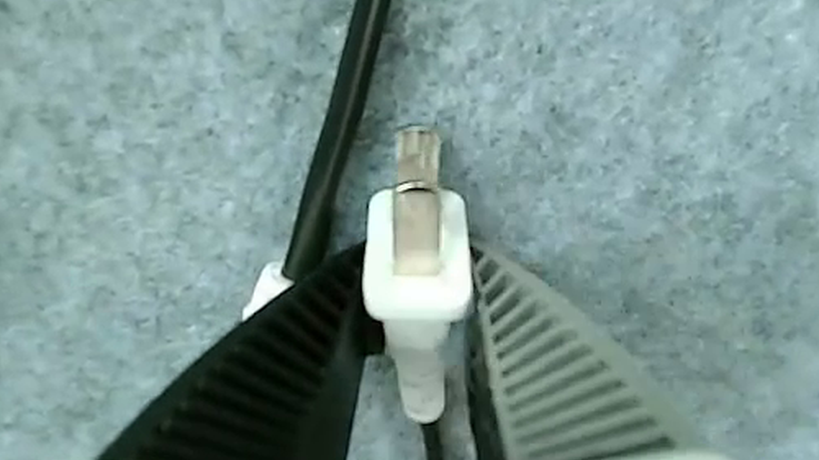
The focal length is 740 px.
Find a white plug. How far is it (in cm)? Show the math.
Pixel: (416, 246)
Edge pixels: (364, 276), (470, 276)
Size in the image = 470 − 364 = 106 px
Actual size ≈ 1.5 cm
Distance from the camera = focal length × actual size ÷ size in the image = 740 × 1.5 ÷ 106 = 10.5 cm
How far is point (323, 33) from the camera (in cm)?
9.9
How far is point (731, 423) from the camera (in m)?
0.148
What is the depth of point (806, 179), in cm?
12.3
